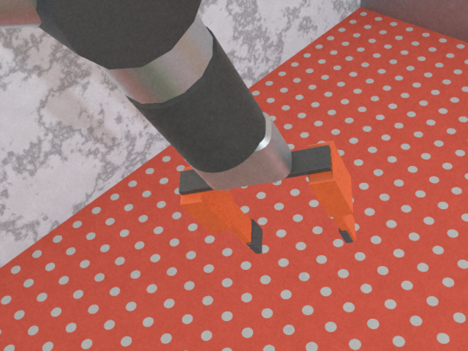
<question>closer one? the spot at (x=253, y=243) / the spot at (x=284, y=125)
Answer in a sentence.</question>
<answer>Of the spot at (x=253, y=243) and the spot at (x=284, y=125), the one in front from the camera's view is the spot at (x=253, y=243).</answer>
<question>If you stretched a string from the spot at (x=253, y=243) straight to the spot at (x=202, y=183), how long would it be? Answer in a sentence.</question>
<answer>The spot at (x=202, y=183) lies at a distance from the spot at (x=253, y=243) of about 4.0 in.</answer>
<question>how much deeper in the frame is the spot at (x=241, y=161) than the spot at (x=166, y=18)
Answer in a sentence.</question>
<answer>The depth gap between the spot at (x=166, y=18) and the farther spot at (x=241, y=161) is 4.0 in.</answer>
